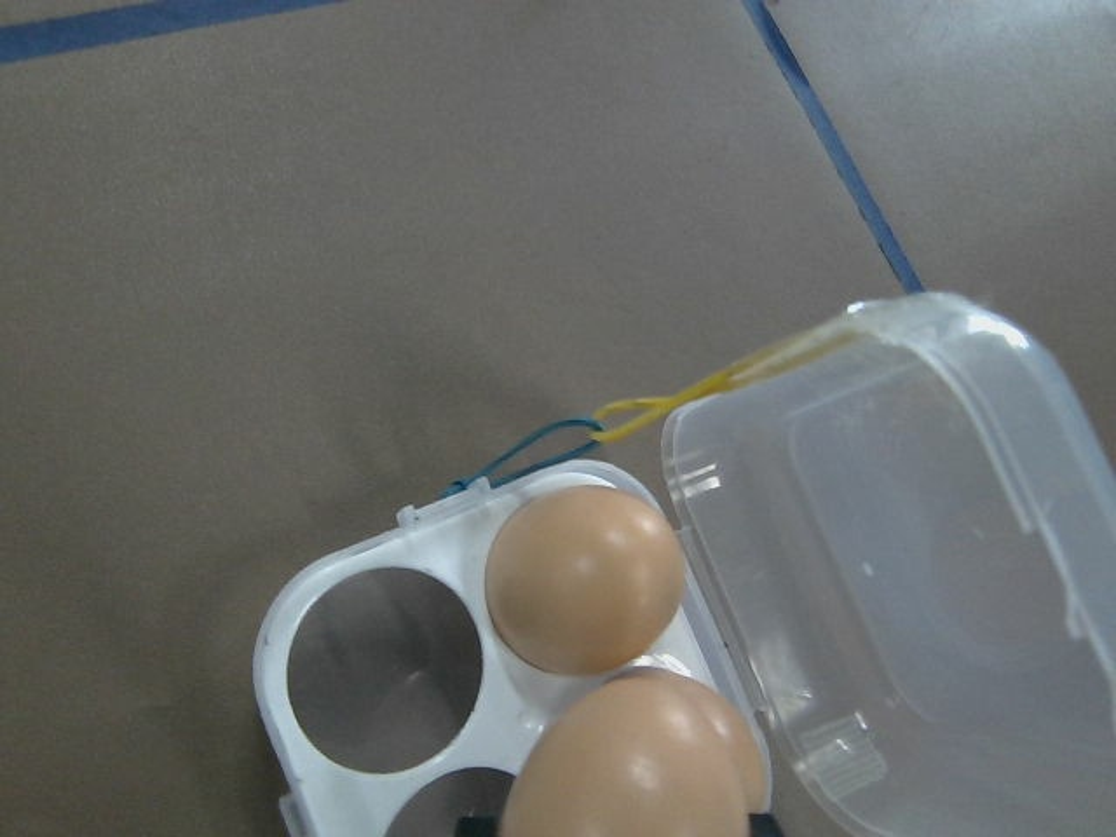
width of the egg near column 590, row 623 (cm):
4.6
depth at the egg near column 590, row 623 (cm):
17.9
